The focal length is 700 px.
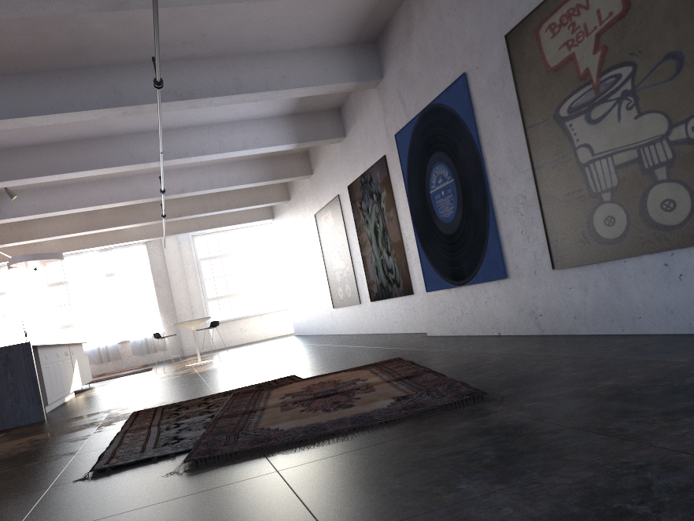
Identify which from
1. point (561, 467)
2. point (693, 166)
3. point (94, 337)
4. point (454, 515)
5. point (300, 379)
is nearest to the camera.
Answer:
point (454, 515)

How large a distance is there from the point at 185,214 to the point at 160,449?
13.4 m

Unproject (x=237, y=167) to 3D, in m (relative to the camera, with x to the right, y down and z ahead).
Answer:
(-2.26, -1.92, 14.60)

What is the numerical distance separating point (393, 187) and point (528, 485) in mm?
8385

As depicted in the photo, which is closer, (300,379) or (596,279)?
(596,279)

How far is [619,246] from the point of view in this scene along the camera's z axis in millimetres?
5126

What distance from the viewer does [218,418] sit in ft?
16.4

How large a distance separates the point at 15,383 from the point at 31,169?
3881 millimetres

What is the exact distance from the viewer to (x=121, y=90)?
8496 mm

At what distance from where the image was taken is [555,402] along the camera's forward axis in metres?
3.27

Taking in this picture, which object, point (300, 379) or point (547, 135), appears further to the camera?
point (300, 379)

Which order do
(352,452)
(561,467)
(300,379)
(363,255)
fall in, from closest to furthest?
(561,467) → (352,452) → (300,379) → (363,255)

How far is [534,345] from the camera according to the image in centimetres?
571

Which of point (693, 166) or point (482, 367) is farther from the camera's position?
point (482, 367)

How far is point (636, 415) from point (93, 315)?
21.0m

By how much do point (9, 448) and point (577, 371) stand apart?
4932 millimetres

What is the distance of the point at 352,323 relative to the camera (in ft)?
45.9

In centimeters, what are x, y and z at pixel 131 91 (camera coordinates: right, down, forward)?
(-256, -201, 852)

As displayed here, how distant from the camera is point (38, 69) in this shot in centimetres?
821

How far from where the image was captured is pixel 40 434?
688 cm

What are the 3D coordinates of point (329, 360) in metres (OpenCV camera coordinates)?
(-0.22, 1.25, 8.69)

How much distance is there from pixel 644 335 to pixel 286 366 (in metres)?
5.16

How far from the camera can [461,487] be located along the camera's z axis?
2.24 m
